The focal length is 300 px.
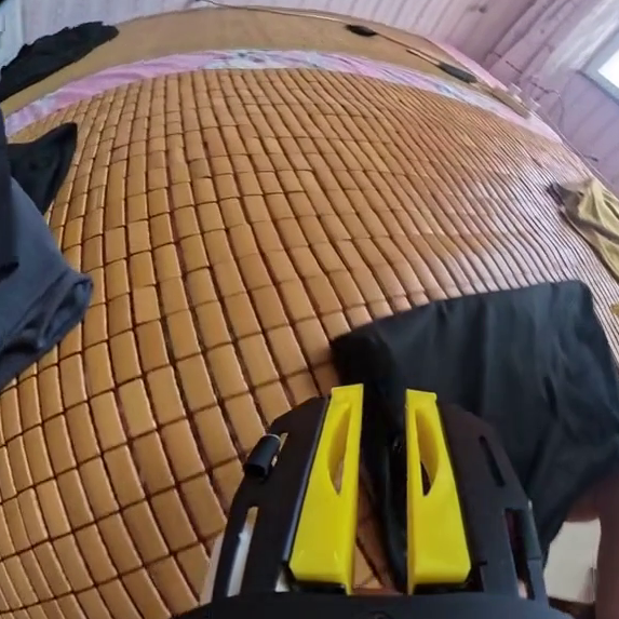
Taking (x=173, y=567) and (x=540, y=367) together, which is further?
(x=540, y=367)

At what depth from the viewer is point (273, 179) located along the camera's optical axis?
0.34 meters

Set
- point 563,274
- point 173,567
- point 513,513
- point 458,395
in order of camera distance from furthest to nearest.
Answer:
point 563,274 > point 458,395 > point 173,567 > point 513,513

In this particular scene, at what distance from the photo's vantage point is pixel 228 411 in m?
0.20

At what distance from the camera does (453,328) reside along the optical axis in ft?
0.87

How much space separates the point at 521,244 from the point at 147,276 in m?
0.48

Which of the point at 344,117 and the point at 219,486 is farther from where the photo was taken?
the point at 344,117

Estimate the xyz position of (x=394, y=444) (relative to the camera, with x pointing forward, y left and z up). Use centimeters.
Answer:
(20.0, -6.0, -9.7)

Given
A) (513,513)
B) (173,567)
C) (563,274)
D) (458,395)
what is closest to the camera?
(513,513)

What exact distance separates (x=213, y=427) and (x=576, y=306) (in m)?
0.49

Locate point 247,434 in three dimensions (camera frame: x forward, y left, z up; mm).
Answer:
(196, 45, -82)

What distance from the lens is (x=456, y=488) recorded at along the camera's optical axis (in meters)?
0.06

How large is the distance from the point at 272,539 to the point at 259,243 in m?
0.26

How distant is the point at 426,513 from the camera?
0.06 metres

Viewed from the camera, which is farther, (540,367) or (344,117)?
(344,117)

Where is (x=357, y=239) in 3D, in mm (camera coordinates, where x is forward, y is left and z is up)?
(313, -46, 73)

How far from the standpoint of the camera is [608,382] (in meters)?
0.28

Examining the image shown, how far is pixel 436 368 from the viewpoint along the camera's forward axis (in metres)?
0.24

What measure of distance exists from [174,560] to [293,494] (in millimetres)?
158

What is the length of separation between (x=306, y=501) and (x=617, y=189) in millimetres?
2008

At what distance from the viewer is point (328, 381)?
22.6 cm

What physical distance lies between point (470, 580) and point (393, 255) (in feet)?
0.98

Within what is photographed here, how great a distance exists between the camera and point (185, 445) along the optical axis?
18.7 centimetres
